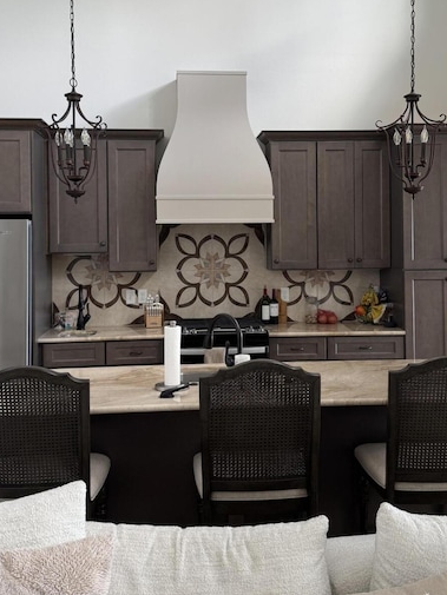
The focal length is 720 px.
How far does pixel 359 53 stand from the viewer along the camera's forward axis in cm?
581

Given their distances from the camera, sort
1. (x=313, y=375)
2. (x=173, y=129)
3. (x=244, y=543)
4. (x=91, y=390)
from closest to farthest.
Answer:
(x=244, y=543), (x=313, y=375), (x=91, y=390), (x=173, y=129)

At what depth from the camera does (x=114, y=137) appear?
17.8 feet

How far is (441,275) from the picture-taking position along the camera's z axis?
5.35 m

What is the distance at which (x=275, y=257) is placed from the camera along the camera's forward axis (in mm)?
5568

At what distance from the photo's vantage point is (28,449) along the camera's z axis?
2.81 m

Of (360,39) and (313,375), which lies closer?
(313,375)

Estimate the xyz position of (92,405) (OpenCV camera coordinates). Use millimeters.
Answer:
(-525, 431, 2950)

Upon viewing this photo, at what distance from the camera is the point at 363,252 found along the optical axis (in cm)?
560

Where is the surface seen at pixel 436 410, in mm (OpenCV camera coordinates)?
(843, 443, 2888)

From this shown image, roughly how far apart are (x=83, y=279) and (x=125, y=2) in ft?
7.41

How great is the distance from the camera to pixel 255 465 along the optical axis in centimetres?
286

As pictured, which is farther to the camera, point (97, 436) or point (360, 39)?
point (360, 39)

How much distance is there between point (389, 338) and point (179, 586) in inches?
147

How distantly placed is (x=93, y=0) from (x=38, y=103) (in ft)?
3.08

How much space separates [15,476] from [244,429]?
0.90m

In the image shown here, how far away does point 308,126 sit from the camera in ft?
19.0

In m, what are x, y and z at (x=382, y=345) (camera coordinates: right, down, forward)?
(1.19, 0.35, 5.42)

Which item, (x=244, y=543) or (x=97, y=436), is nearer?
(x=244, y=543)

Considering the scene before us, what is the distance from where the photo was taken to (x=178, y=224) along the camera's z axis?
5.71m

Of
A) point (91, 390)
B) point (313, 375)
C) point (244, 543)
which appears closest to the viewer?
point (244, 543)

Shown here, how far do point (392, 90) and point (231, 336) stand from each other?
96.2 inches

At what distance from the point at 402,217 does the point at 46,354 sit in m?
2.77
